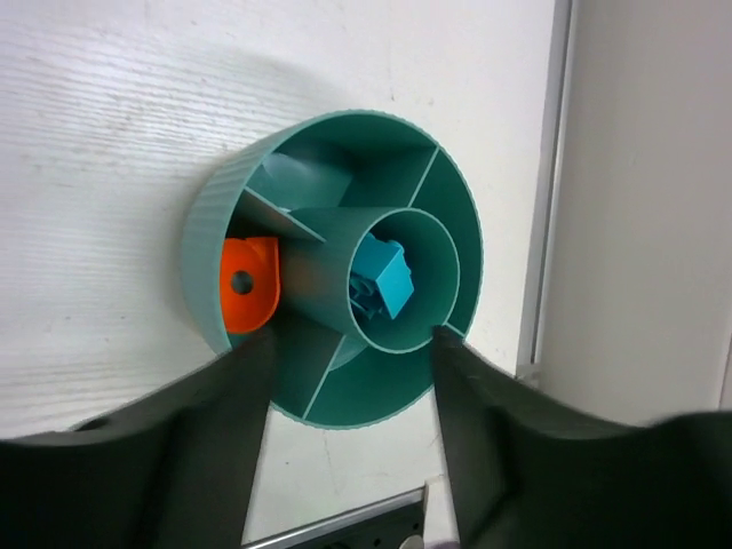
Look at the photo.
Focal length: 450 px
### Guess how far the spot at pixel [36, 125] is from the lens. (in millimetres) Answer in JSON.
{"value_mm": 207}

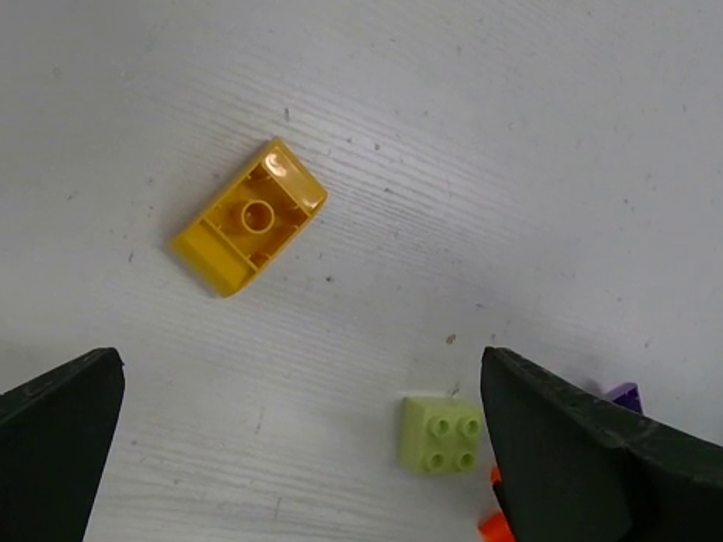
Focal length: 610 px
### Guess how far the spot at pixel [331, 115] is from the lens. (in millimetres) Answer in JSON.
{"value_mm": 263}

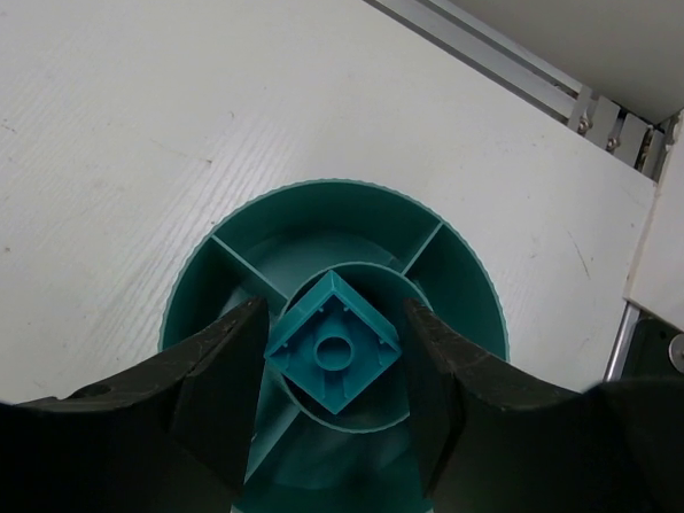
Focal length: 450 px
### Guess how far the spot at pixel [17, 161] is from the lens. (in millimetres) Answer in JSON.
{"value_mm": 267}

